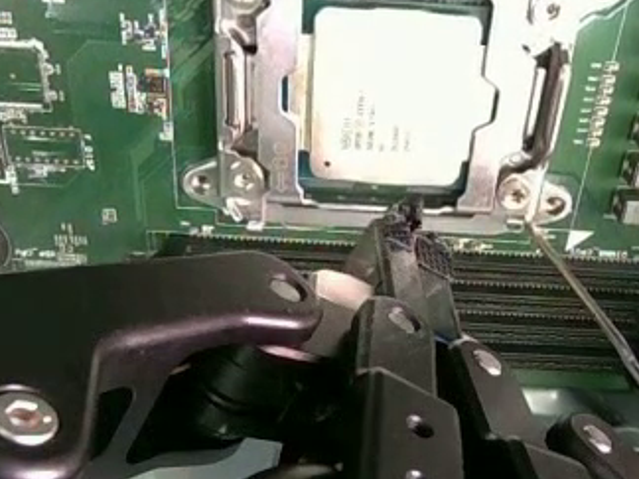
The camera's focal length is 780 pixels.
Which is the closer of the two, the surface at (296, 123) or the surface at (239, 276)? -> surface at (239, 276)
So how far is the surface at (168, 144) from the cpu cover at (249, 68), in mm? No need to be exact. Just the number. -> 32
The cpu cover at (249, 68) is how far from the camera, in mm? No need to be exact. Just the number. -> 188
Checking: how far is the surface at (557, 12) from my camera right now, in mm? No need to be exact. Just the number. -> 181
How far away does the surface at (559, 60) sit from the point where this was shot, in mm? No need to be exact. Just the number. -> 187
